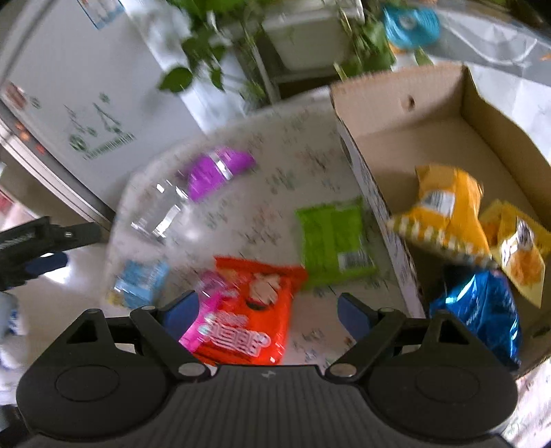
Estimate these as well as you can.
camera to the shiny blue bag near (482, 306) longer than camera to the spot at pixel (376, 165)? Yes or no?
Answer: No.
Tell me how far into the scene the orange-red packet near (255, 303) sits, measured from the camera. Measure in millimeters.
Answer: 204 mm.
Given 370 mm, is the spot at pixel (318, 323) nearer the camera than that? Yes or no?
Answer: Yes.
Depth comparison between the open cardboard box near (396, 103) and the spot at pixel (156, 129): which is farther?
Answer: The spot at pixel (156, 129).
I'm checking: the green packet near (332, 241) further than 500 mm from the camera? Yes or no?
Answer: No.
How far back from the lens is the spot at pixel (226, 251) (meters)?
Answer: 0.275 m.
